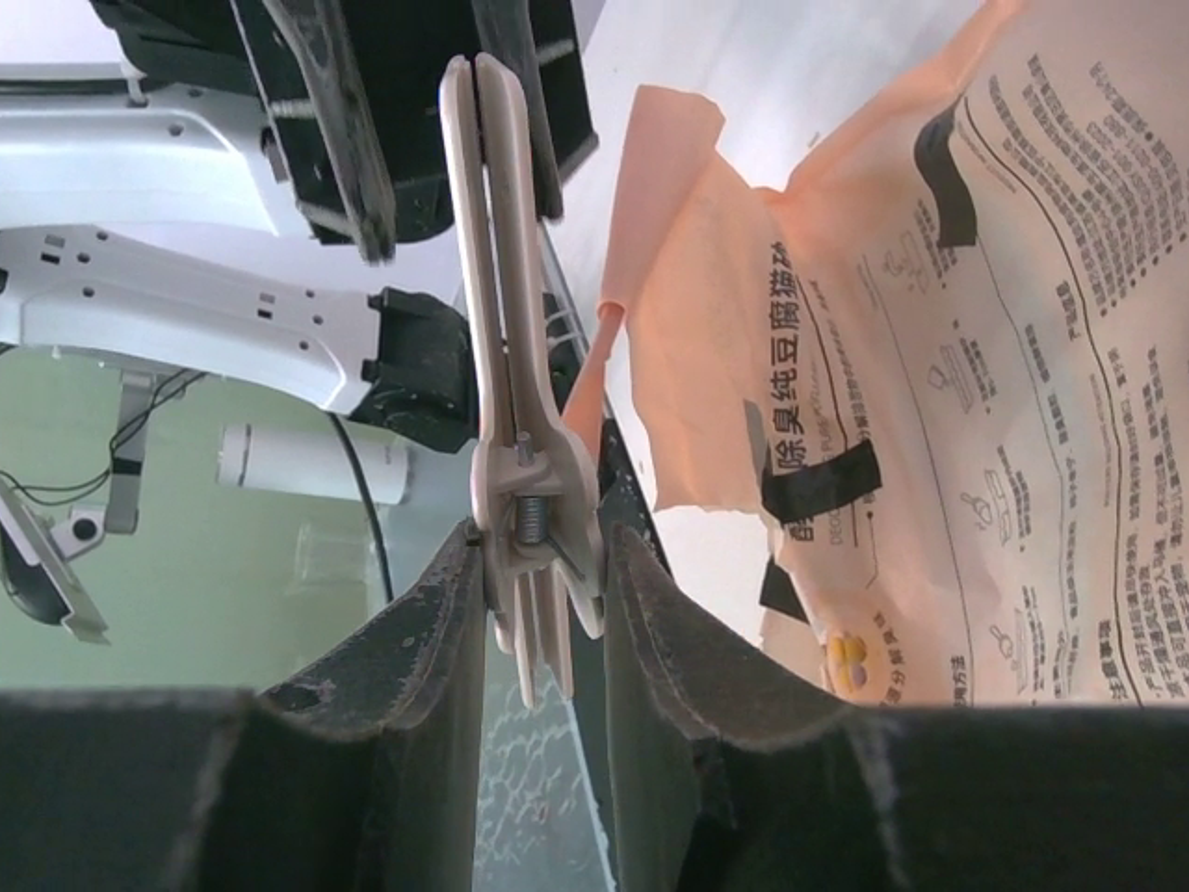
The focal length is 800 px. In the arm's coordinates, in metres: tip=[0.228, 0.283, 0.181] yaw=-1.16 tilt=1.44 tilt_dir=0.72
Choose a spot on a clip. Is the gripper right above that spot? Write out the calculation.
Clip: at (532, 465)
Where the gripper would land: (550, 537)
Gap right in the image ≈ 0.010 m (as if seen from straight overhead; perspective puts the point's pixel left of the landing spot)
Gap up in the image ≈ 0.010 m
Image right, in the arm's axes = (cos(yaw), sin(yaw)) = (cos(-1.16), sin(-1.16)) = (0.399, -0.917)
Image up, in the arm's axes = (-sin(yaw), cos(yaw)) = (0.917, 0.399)
Move = gap right × image right + gap up × image up = 0.010 × (0.399, -0.917) + 0.010 × (0.917, 0.399) = (0.013, -0.005) m
New position = tip + move = (0.228, 0.283) + (0.013, -0.005) = (0.241, 0.278) m
Length of the move = √(0.013² + (-0.005)²) = 0.014 m
Lined up (within 0.02 m)? 0.014 < 0.02, so yes
